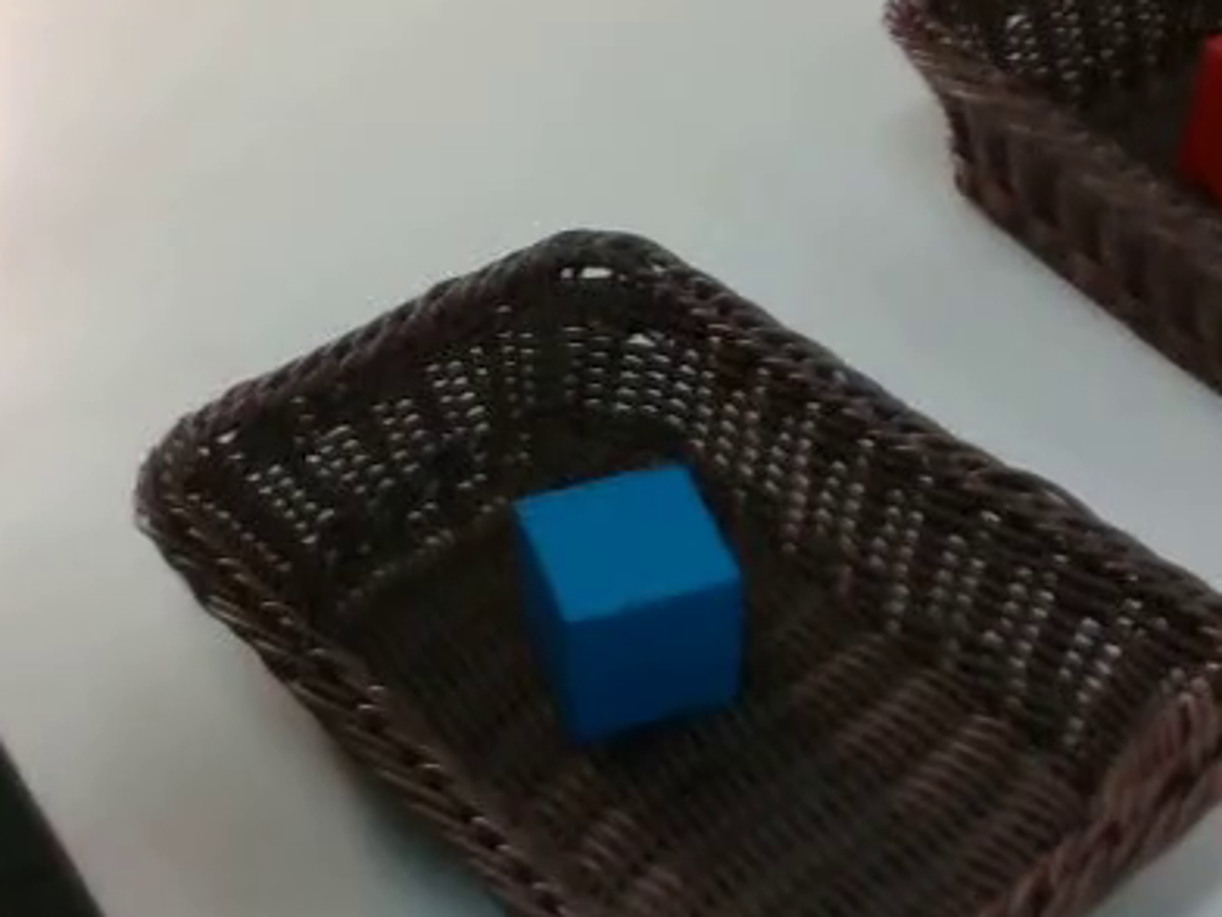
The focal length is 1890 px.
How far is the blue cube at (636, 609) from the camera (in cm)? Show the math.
Physical span ≈ 6.9 cm
Edge pixels: (601, 478), (666, 719)
Span in the image = √((666 − 601)² + (719 − 478)²) = 250 px
Distance from the camera = focal length × physical span / span in the image = 1890 × 6.9 / 250 = 52.2 cm
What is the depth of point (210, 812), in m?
0.535
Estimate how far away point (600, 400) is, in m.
0.621
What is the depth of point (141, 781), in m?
0.545
